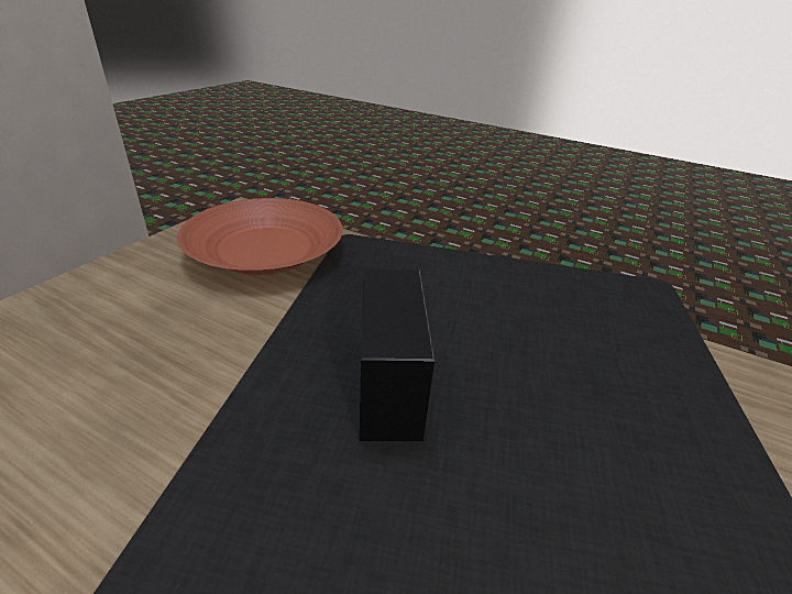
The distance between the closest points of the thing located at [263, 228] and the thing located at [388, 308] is 8.8 cm.
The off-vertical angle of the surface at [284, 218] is 58 deg.
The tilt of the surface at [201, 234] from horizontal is 34 deg.
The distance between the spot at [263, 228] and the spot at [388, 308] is 24.9 cm.
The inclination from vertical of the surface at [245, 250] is 90 deg.
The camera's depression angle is 34 deg.
